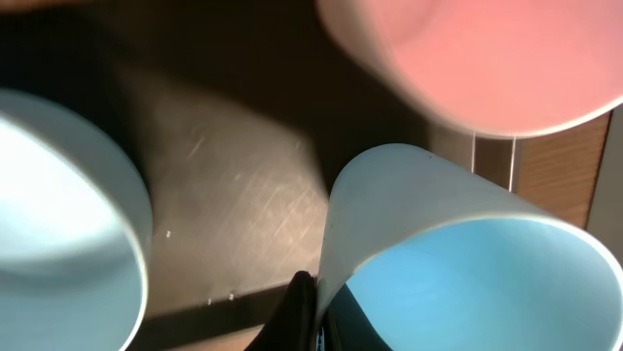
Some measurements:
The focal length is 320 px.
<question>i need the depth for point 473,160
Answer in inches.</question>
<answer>The distance from the camera to point 473,160 is 6.3 in.</answer>
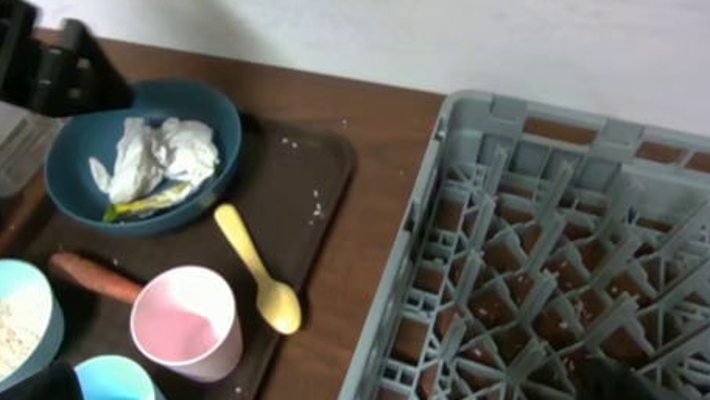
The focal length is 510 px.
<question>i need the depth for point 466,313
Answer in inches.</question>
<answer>The distance from the camera to point 466,313 is 17.0 in.</answer>
